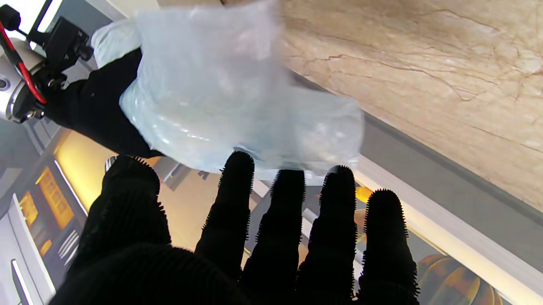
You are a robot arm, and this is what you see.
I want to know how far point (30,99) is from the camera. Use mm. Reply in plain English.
Point (30,99) has a depth from the camera of 216 mm.

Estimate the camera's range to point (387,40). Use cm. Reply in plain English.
The range from the camera to point (387,40) is 26.0 cm.

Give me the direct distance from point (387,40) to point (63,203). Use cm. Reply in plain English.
A straight line from point (387,40) to point (63,203) would be 89.7 cm long.

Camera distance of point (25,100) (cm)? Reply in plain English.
Measured from the camera, point (25,100) is 21.4 cm away.

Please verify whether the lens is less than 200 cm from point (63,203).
Yes.

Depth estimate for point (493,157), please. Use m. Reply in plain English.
The depth of point (493,157) is 0.329 m.

